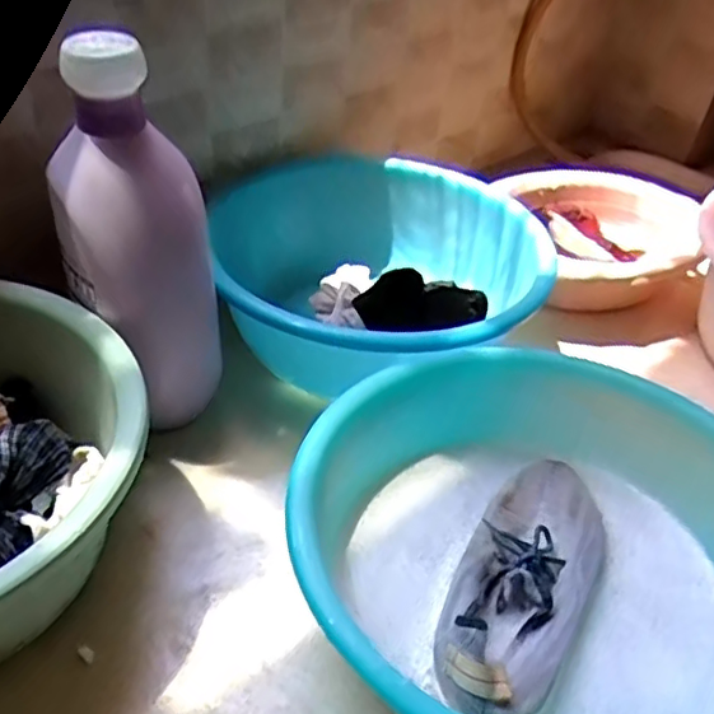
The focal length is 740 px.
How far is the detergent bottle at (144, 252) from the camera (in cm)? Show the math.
Opposite edges: (92, 27), (176, 428)
Actual size ≈ 35.7 cm
Size in the image = √((176 − 92)² + (428 − 27)²) = 410 px
Distance = focal length × actual size / size in the image = 740 × 35.7 / 410 = 64.4 cm
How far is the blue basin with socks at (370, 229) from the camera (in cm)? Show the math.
Opposite edges: (213, 275), (556, 275)
Actual size ≈ 38.4 cm
Size in the image = 556 − 213 = 343 px
Distance = focal length × actual size / size in the image = 740 × 38.4 / 343 = 82.8 cm
